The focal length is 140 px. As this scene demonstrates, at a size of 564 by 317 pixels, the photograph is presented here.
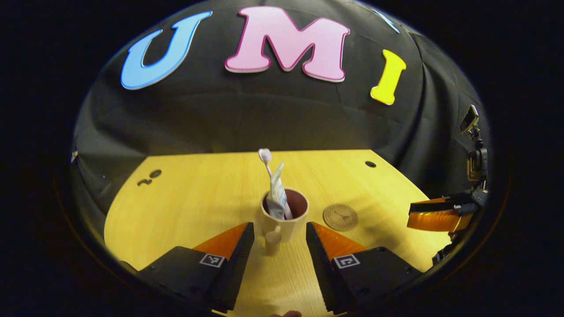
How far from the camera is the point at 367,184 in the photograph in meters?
0.400

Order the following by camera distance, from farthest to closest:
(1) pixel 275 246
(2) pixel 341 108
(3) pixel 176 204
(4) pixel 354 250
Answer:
(2) pixel 341 108 → (3) pixel 176 204 → (1) pixel 275 246 → (4) pixel 354 250

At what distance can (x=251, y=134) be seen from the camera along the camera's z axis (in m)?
0.449

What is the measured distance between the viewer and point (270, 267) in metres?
0.178

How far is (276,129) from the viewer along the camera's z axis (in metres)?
0.451

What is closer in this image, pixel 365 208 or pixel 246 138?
pixel 365 208

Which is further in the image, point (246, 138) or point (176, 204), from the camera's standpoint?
point (246, 138)

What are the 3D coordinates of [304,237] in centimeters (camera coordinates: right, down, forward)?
(4.6, 17.0, 24.1)

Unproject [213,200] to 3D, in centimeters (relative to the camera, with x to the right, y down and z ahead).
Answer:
(-16.3, 10.4, 30.2)

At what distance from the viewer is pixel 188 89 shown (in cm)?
28.0

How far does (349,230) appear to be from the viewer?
25.0 cm

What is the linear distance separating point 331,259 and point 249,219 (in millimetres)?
232

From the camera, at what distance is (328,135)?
1.671ft

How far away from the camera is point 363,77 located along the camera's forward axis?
351 mm

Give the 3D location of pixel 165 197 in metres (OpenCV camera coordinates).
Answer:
(-0.307, 0.107, 0.271)

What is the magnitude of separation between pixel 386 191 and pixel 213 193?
1.707 ft

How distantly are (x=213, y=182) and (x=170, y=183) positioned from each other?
144mm

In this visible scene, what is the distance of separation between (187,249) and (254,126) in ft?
1.357

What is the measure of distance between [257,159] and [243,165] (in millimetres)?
64

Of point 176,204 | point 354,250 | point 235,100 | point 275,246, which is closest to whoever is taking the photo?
point 354,250

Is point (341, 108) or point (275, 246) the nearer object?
point (275, 246)

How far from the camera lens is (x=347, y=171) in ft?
1.499

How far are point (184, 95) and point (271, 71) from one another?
25.8 centimetres
